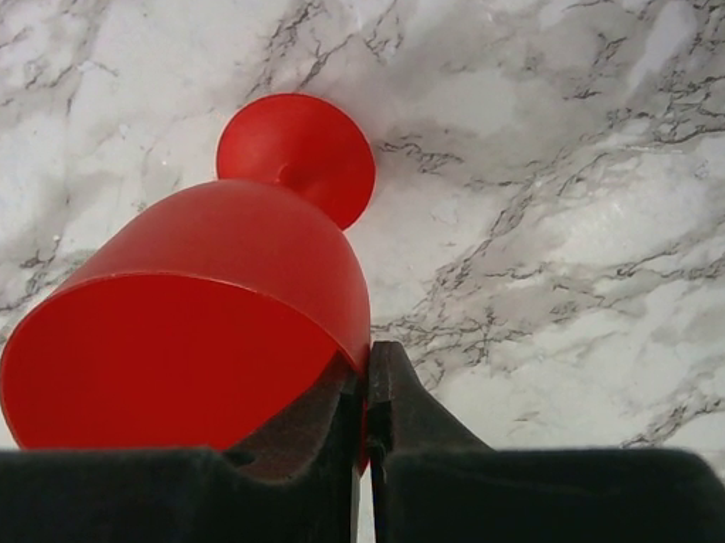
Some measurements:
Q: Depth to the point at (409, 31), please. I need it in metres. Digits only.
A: 0.258
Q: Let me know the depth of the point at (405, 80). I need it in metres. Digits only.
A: 0.266
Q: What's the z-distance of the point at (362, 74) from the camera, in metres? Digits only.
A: 0.268
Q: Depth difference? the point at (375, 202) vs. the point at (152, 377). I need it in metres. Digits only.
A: 0.138
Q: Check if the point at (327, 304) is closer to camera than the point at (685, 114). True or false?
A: True
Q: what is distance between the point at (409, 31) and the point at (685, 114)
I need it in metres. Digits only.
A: 0.135
